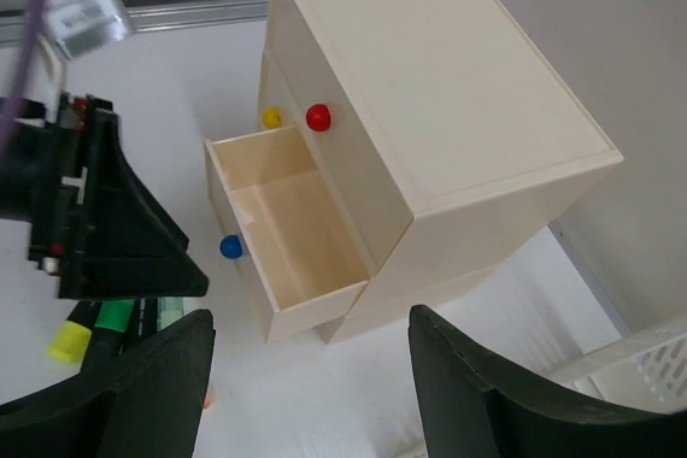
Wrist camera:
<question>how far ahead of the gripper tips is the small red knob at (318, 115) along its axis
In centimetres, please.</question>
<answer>20.3</answer>
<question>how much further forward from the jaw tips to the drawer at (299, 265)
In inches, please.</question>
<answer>6.8</answer>
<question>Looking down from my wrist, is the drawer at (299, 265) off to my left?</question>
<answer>Yes</answer>
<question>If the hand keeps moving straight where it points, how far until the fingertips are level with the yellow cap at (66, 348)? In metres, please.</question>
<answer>0.119</answer>
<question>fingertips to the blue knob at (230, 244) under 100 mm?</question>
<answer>No</answer>
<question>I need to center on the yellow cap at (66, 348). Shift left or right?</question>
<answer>left</answer>
